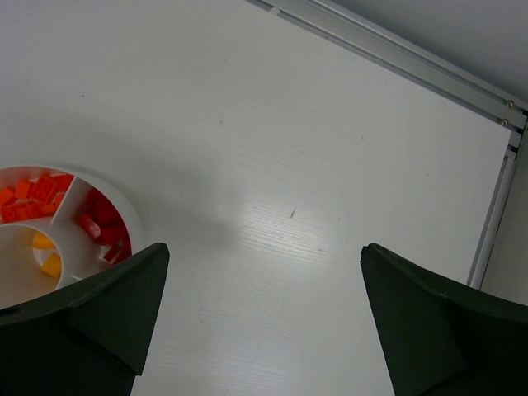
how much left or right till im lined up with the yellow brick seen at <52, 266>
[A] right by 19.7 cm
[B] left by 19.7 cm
B
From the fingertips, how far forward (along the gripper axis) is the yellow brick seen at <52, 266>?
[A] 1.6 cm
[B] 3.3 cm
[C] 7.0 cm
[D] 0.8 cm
C
